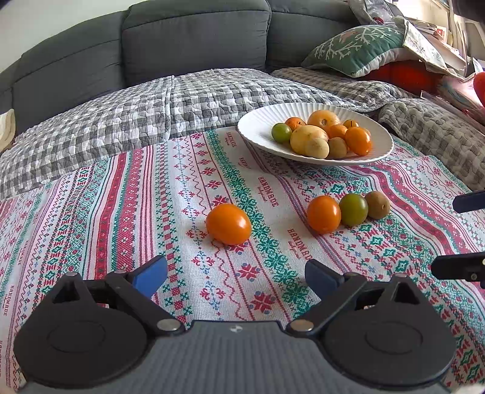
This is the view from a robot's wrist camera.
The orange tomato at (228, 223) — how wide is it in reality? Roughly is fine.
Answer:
4 cm
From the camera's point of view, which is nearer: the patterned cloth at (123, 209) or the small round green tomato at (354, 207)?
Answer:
the small round green tomato
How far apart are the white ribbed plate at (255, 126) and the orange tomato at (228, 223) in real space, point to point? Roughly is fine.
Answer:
18 cm
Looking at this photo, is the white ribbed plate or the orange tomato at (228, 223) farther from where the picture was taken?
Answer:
the white ribbed plate
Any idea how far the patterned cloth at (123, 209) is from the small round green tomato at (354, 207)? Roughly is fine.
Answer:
23 cm
